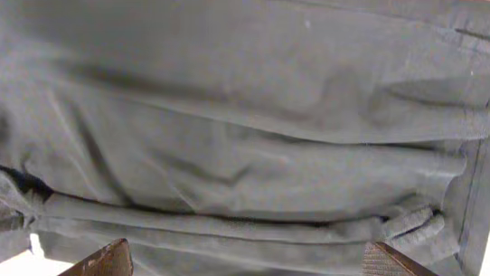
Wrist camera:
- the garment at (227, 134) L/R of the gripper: left
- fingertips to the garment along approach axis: 0.17m
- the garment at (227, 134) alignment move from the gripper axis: left: 0.03m and down: 0.03m
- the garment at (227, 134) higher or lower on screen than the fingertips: higher
